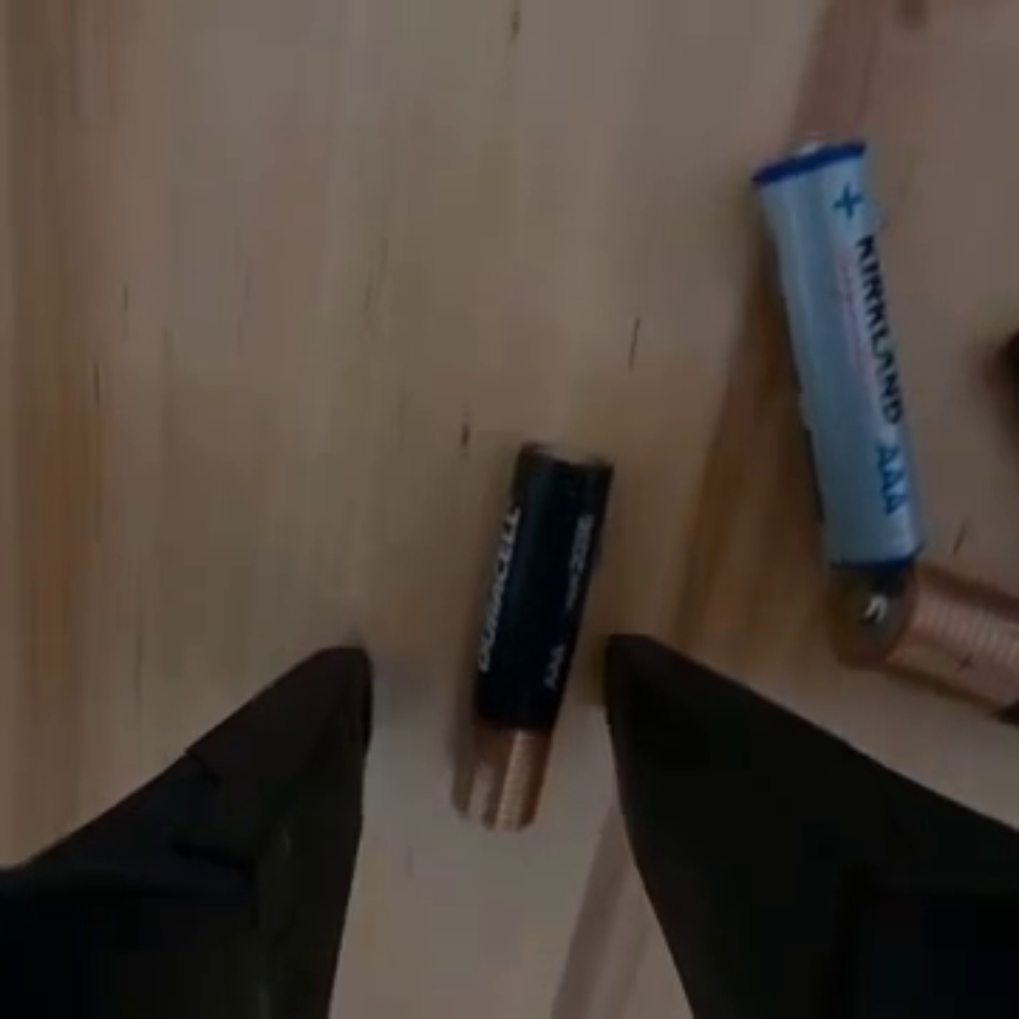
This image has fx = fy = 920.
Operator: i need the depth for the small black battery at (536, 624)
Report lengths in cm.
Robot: Maybe 10.1 centimetres.
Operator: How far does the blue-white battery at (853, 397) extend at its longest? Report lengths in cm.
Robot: 4.2 centimetres, roughly.
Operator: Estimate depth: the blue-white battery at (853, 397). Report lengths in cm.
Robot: Roughly 9.1 centimetres from the viewpoint.
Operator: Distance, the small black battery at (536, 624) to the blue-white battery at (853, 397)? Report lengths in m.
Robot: Around 0.040 metres, point to point.
